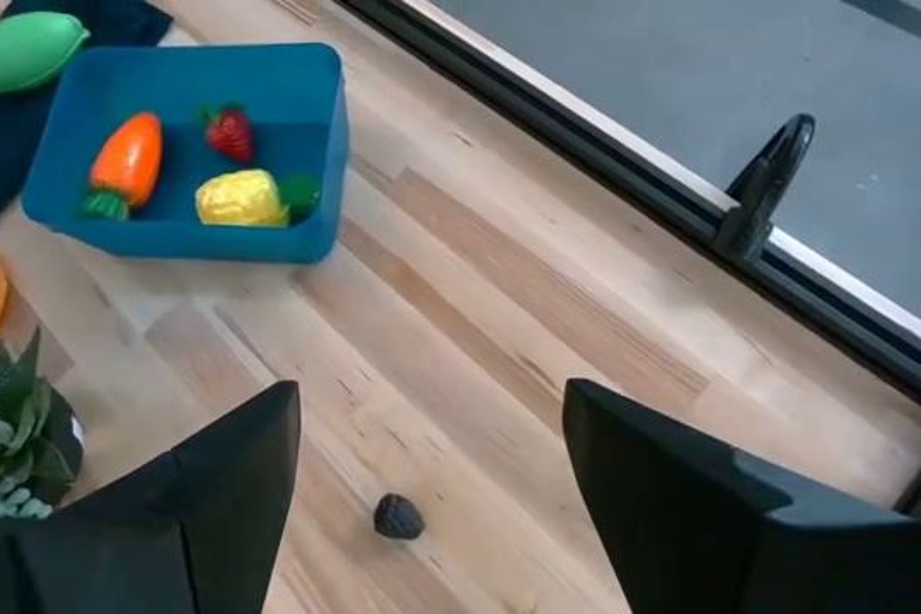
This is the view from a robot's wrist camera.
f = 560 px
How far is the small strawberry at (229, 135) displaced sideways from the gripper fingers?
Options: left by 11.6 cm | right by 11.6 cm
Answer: left by 11.6 cm
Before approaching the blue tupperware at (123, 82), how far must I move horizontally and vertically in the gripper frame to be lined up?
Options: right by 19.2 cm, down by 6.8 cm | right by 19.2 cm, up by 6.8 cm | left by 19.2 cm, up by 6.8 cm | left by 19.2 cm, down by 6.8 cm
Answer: left by 19.2 cm, up by 6.8 cm
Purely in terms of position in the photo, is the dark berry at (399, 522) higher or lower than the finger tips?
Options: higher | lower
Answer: lower
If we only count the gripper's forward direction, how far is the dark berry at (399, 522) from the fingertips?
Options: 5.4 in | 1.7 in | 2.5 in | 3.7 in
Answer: 5.4 in
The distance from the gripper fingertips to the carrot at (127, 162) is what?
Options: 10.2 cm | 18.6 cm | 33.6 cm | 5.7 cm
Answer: 33.6 cm
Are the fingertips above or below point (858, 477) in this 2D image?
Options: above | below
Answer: above
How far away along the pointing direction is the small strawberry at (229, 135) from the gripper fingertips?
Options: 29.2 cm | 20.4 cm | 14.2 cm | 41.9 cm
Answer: 29.2 cm
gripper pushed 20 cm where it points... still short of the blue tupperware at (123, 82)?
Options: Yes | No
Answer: Yes
